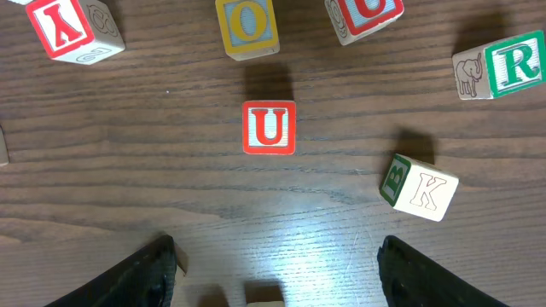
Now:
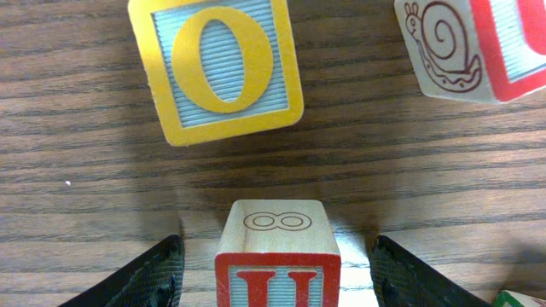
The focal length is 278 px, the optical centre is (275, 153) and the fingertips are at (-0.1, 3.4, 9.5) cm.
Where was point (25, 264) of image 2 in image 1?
[140, 139]
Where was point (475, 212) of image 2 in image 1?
[374, 108]
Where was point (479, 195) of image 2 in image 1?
[375, 98]
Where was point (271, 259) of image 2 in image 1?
[266, 104]
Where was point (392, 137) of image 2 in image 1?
[327, 67]
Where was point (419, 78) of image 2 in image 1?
[337, 36]
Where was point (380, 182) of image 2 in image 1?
[323, 91]
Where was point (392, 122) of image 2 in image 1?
[327, 59]
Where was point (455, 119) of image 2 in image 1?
[358, 58]
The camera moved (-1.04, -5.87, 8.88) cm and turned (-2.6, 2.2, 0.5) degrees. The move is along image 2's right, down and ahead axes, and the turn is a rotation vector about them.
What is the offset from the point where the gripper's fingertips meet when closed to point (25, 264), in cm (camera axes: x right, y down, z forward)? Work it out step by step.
Match in image 1: (140, 139)
Lens distortion: small
Corrected for the turn = (140, 139) rotated by (2.6, -2.2, -0.5) degrees = (126, 127)
Shift in y = 127 - 264 = -137 px
Pixels from centre = 127 - 153 = -26 px
Depth = (focal length * move down - pixels from centre * move ahead) / shift = (278 * (-5.87) - (-26) * 8.88) / (-137) = (-1631.86 - (-230.88)) / (-137) = -1400.98 / (-137) = 10.2 cm
Right of the camera = (x - centre x) * depth / focal length = (25 - 275) * 10.2 / 278 = -9.2 cm
Down from the camera = (y - centre y) * depth / focal length = (264 - 153) * 10.2 / 278 = 4.1 cm
From the fingertips = (right, down, depth) - fingertips = (-9.2, 4.1, 10.2) - (-0.1, 3.4, 9.5) = (-9.1, 0.7, 0.7) cm
Between the fingers? no
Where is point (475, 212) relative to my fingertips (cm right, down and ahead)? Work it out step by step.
Match in image 1: (374, 108)
Lens distortion: small
Corrected for the turn = (374, 108) rotated by (2.6, -2.2, -0.5) degrees = (362, 95)
Shift in y = 95 - 212 = -117 px
Pixels from centre = 95 - 153 = -58 px
Depth = (focal length * move down - pixels from centre * move ahead) / shift = (278 * (-5.87) - (-58) * 8.88) / (-117) = (-1631.86 - (-515.04)) / (-117) = -1116.82 / (-117) = 9.5 cm
Right of the camera = (x - centre x) * depth / focal length = (475 - 275) * 9.5 / 278 = 6.8 cm
Down from the camera = (y - centre y) * depth / focal length = (212 - 153) * 9.5 / 278 = 2.0 cm
From the fingertips = (right, down, depth) - fingertips = (6.8, 2.0, 9.5) - (-0.1, 3.4, 9.5) = (6.9, -1.4, 0.0) cm
Between the fingers? no
